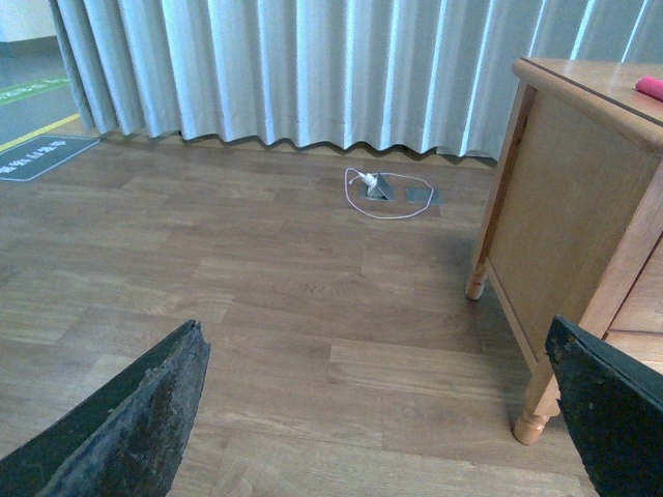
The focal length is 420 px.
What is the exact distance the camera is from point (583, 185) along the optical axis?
52.3cm

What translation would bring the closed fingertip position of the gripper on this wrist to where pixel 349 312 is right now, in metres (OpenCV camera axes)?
(0.032, 0.111, 0.843)

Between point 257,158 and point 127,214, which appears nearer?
point 127,214

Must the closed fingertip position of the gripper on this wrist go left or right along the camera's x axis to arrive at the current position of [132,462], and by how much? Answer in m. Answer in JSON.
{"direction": "left", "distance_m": 0.044}

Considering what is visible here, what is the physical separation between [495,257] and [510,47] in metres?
1.04

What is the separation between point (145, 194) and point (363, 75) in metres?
0.93

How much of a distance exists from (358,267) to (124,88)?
134.8 cm

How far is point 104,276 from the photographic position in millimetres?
1020

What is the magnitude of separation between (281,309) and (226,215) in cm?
48.7

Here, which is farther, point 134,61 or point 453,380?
point 134,61

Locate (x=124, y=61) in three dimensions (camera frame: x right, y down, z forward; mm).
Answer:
(-841, -784, 1666)

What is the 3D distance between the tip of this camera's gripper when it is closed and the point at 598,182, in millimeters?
505

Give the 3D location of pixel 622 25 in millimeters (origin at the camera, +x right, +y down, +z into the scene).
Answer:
(945, -745, 1334)

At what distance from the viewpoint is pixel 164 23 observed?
1.53 metres

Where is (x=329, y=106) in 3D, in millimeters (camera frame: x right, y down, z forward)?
(-7, -612, 1704)

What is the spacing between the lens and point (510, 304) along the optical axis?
2.502 ft

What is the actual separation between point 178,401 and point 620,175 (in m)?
0.51

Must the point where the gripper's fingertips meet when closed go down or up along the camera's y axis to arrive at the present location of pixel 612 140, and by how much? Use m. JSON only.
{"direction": "up", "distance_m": 0.150}

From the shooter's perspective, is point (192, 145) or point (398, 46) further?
point (192, 145)

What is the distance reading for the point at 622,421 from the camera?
0.07 meters

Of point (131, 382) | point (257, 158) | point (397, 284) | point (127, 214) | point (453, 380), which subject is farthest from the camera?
point (257, 158)

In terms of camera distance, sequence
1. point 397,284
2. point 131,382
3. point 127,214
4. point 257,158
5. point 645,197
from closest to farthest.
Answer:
point 131,382 < point 645,197 < point 397,284 < point 127,214 < point 257,158

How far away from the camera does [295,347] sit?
848 mm

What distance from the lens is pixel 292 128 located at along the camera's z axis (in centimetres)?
175.9

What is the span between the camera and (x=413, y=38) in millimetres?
1543

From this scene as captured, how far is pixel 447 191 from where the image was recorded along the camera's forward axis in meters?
1.52

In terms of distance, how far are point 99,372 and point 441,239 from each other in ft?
3.05
